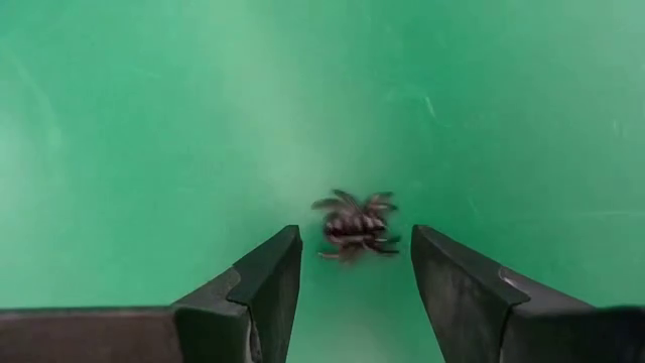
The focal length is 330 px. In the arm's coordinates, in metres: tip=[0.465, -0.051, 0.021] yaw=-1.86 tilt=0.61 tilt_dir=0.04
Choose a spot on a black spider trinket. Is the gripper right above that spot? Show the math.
Black spider trinket: pixel (355, 224)
Going straight down, the gripper lands at: (358, 241)
Gap right in the picture ≈ -0.001 m
Gap up in the picture ≈ 0.006 m
Picture right, in the arm's axes = (cos(yaw), sin(yaw)) = (cos(-1.86), sin(-1.86)) = (-0.285, -0.958)
Picture up, in the arm's axes = (-sin(yaw), cos(yaw)) = (0.958, -0.285)
Move = gap right × picture right + gap up × picture up = -0.001 × (-0.285, -0.958) + 0.006 × (0.958, -0.285) = (0.006, -0.001) m
Goal = tip + move = (0.465, -0.051) + (0.006, -0.001) = (0.471, -0.052) m
Distance to move = √(0.006² + (-0.001)²) = 0.006 m
Lined up (within 0.02 m)? 0.006 < 0.02, so yes
